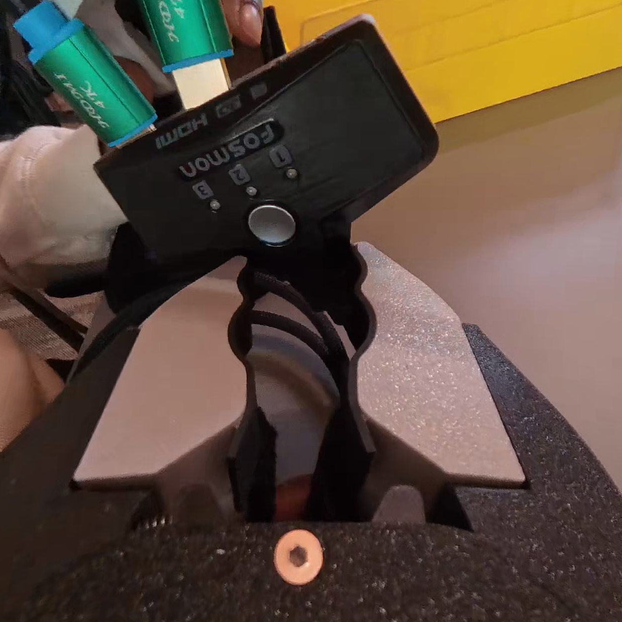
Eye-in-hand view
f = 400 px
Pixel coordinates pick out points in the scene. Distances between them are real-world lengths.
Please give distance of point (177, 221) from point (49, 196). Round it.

Point (177, 221) and point (49, 196) are 20 cm apart.

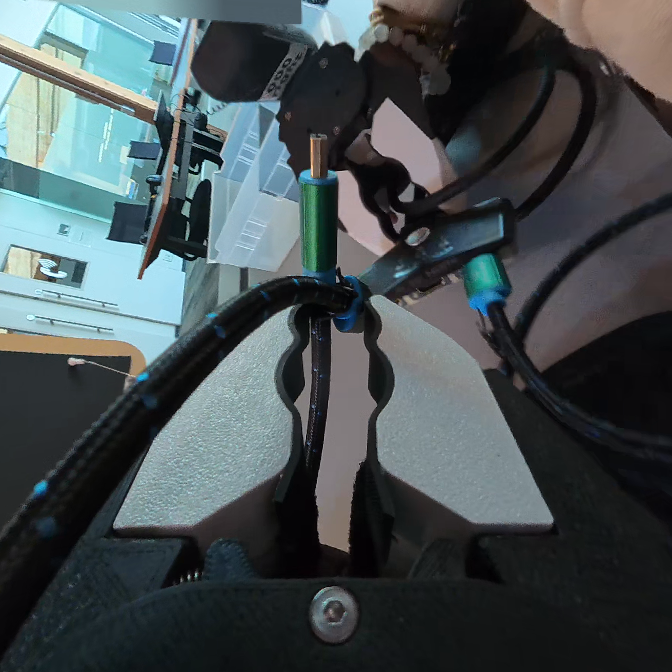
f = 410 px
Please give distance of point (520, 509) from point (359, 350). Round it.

Point (520, 509) and point (359, 350) are 33 cm apart.

